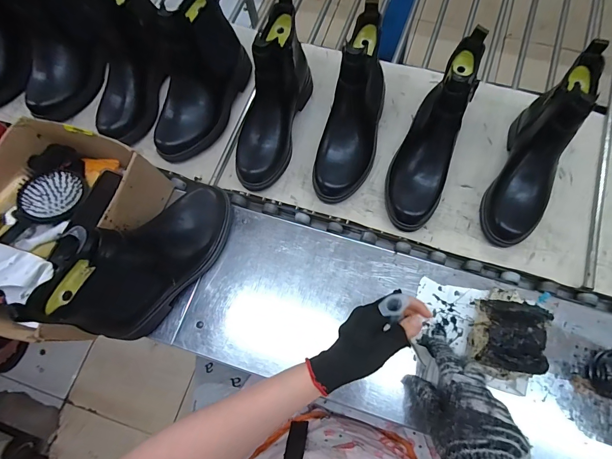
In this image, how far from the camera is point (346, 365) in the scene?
0.360m

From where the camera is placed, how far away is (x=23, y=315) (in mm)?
367

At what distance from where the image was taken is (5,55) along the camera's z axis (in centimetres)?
68.6

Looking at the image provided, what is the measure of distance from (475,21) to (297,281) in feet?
2.046

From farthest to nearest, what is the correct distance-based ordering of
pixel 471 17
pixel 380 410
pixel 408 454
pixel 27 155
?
1. pixel 471 17
2. pixel 27 155
3. pixel 380 410
4. pixel 408 454

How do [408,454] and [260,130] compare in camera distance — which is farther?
[260,130]

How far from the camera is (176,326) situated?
1.671 ft

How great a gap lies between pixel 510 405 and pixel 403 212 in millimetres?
303

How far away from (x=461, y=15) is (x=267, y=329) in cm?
71.0

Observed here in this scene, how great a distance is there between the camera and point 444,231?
53.2 cm

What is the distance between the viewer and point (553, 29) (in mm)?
650

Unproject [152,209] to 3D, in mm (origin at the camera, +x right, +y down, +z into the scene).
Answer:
(-232, -29, 540)

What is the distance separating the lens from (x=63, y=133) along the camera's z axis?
57.9 centimetres

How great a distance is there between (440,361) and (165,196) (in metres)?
0.471

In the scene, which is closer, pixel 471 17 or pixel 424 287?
pixel 424 287

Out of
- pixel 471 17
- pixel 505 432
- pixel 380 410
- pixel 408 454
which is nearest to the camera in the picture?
pixel 505 432

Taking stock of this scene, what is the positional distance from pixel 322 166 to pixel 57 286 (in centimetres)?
38.1

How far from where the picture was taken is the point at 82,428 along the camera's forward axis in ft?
4.007

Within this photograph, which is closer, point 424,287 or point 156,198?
point 424,287

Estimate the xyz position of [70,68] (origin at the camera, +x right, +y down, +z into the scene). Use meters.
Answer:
(-0.422, -0.288, 0.671)

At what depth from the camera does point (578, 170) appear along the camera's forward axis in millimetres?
546

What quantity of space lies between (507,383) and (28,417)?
1.495m

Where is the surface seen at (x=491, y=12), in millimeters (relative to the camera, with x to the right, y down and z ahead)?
(369, -426, 667)
